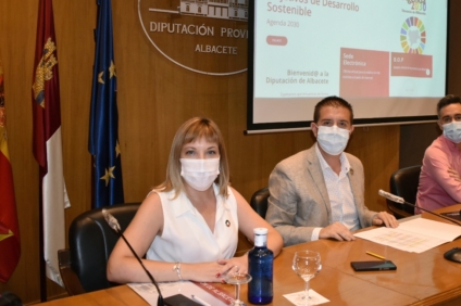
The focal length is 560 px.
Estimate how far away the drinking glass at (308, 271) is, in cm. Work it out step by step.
Opposite edges: (313, 250), (305, 299)
True span across the line of sight ≈ 14.1 cm
Apparent span = √((313 − 305)² + (299 − 250)²) = 50 px
Depth = focal length × true span / apparent span = 560 × 14.1 / 50 = 157.9 cm
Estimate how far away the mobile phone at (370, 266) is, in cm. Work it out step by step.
Opposite edges: (351, 266), (395, 265)
True span across the line of sight ≈ 15.0 cm
Apparent span = √((395 − 351)² + (266 − 265)²) = 44 px
Depth = focal length × true span / apparent span = 560 × 15.0 / 44 = 190.9 cm
